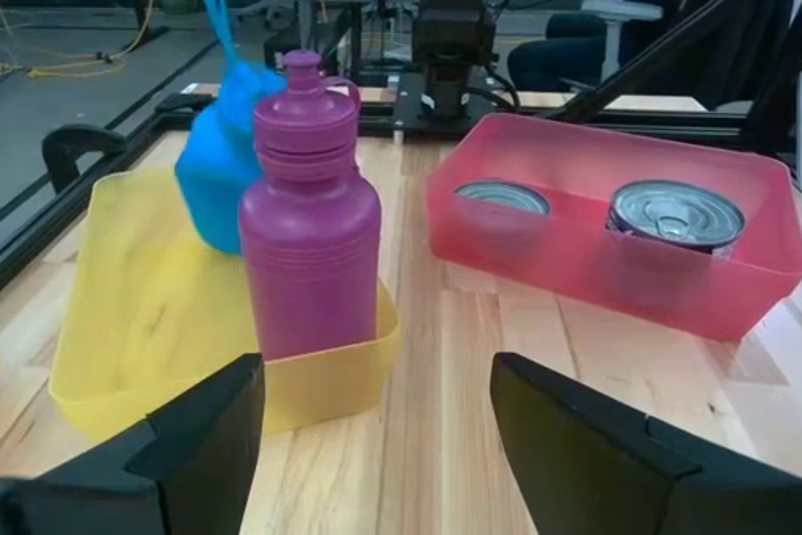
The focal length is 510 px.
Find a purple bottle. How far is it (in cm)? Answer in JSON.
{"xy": [311, 204], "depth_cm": 23.5}
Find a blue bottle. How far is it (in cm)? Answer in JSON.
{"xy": [217, 170], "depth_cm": 35.5}
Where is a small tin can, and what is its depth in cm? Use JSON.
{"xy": [667, 211], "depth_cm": 36.9}
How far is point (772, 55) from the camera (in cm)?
54.7
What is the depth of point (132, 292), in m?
0.415
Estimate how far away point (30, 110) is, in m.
3.180
